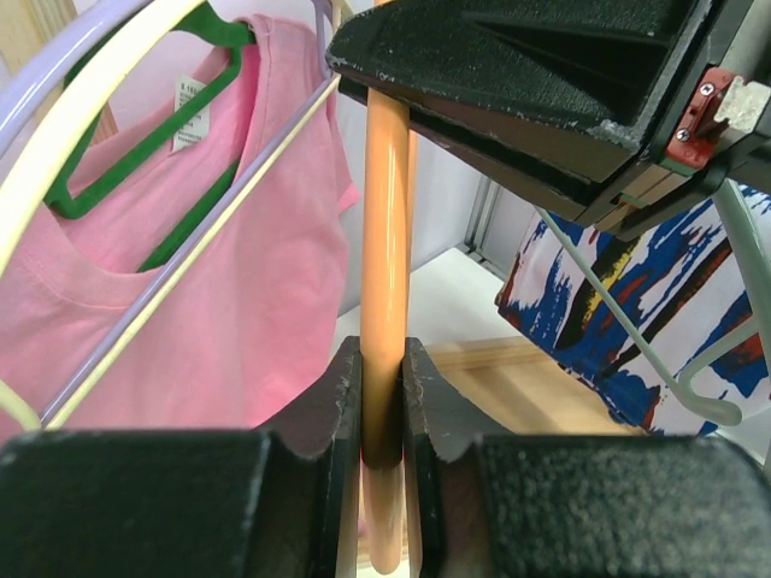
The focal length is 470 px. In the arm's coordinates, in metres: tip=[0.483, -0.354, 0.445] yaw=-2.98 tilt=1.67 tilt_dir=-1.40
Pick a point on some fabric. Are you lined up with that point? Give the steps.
Fabric: at (236, 342)
Where the gripper would land if lowered vertically: (377, 345)
Error right in the image ≈ -0.098 m
Error up in the image ≈ 0.143 m
Image right, in the arm's axes = (cos(yaw), sin(yaw)) = (cos(-2.98), sin(-2.98)) = (-0.987, -0.161)
Image up, in the arm's axes = (-sin(yaw), cos(yaw)) = (0.161, -0.987)
Move = error right × image right + error up × image up = -0.098 × (-0.987, -0.161) + 0.143 × (0.161, -0.987) = (0.120, -0.125) m
Target = tip + move = (0.483, -0.354) + (0.120, -0.125) = (0.603, -0.479) m
Distance to move = √(0.120² + (-0.125)²) = 0.173 m
Lined up (within 0.02 m)? 0.173 ≥ 0.02, so no
